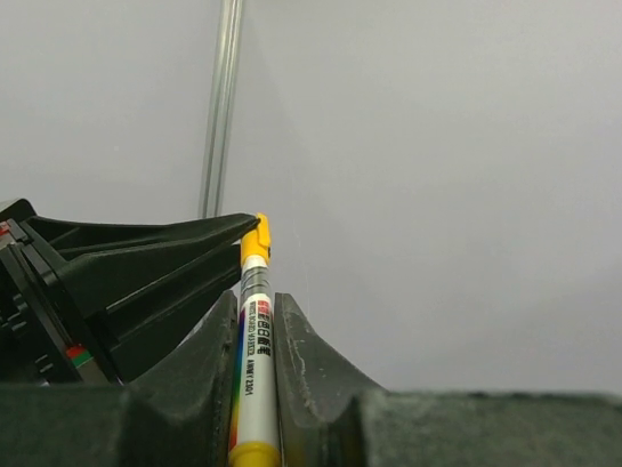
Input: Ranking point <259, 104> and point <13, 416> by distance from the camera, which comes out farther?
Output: Point <259, 104>.
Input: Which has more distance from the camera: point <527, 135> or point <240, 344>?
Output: Point <527, 135>.
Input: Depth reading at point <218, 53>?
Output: Around 0.874 m.
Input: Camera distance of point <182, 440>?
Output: Around 0.047 m.
